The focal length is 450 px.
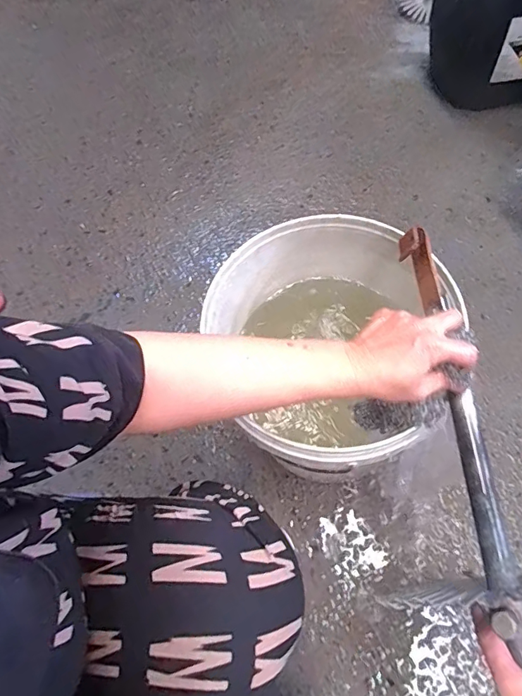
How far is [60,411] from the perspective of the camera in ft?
0.851

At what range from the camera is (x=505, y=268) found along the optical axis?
2.942ft

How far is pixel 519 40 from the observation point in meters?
0.914

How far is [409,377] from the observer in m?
0.385

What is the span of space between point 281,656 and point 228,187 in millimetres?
973

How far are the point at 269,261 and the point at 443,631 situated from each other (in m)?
0.578

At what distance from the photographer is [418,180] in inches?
40.09

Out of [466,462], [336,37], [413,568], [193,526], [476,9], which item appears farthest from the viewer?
[336,37]

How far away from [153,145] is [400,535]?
1076 mm

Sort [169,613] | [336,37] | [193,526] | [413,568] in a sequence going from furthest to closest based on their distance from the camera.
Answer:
[336,37], [413,568], [193,526], [169,613]

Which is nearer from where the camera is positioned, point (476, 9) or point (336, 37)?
point (476, 9)

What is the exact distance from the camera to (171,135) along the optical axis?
3.889 ft

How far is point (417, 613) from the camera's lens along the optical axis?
0.686 m

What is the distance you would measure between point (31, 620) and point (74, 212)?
41.28 inches

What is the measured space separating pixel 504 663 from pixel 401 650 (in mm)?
373

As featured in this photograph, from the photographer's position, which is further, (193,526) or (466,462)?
(466,462)

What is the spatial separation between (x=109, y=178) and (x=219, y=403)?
0.960 metres

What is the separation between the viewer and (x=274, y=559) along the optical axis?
32.5 cm

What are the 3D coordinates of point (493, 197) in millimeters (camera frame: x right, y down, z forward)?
(551, -359, 978)

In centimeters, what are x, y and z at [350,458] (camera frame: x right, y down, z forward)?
(9.4, 10.8, 47.2)

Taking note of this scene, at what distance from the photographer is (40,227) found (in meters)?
1.084

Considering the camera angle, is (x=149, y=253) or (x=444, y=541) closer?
(x=444, y=541)

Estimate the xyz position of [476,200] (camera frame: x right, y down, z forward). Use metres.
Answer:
(0.509, -0.350, 0.977)
